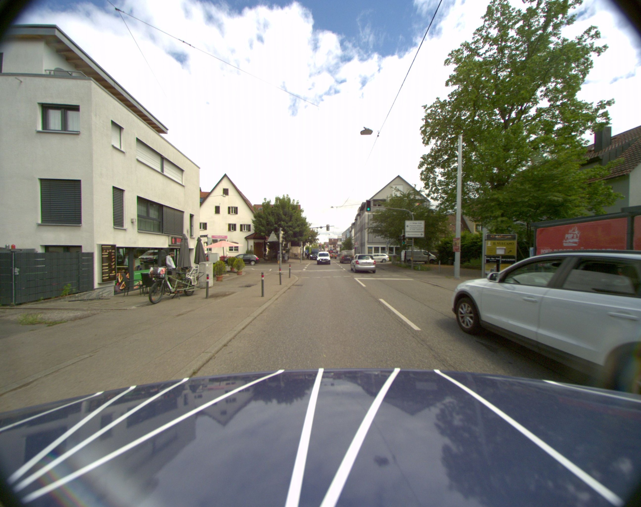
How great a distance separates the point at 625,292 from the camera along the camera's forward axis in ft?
7.00

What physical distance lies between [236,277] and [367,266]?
9029 mm

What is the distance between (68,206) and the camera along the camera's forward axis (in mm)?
8374

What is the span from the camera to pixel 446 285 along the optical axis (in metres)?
11.3

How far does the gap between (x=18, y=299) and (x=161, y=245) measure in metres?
6.65

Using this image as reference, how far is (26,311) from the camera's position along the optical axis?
629 cm

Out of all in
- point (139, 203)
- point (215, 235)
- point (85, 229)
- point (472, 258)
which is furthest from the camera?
point (215, 235)

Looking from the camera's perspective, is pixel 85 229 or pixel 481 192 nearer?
pixel 85 229

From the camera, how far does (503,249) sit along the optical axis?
12.3 metres

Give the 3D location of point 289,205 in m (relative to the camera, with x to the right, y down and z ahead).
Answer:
(-4.67, -7.25, 32.39)

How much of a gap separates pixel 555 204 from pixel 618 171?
9.75 meters

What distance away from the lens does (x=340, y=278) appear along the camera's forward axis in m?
14.6

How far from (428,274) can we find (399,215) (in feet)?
30.8

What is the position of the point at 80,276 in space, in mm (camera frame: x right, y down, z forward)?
(-8551, 743, 7991)

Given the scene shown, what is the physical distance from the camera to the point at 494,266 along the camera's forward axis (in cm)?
1239

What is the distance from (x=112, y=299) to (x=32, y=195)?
14.9 ft

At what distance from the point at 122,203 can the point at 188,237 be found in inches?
225

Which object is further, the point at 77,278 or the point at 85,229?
the point at 85,229

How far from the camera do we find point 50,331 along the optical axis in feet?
15.9

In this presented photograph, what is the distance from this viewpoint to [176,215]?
46.8 ft

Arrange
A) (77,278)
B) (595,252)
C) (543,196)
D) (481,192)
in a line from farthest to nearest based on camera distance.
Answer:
1. (481,192)
2. (543,196)
3. (77,278)
4. (595,252)

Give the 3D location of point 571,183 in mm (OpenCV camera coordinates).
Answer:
(14187, -4097, 12763)

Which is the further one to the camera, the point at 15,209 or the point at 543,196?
the point at 543,196
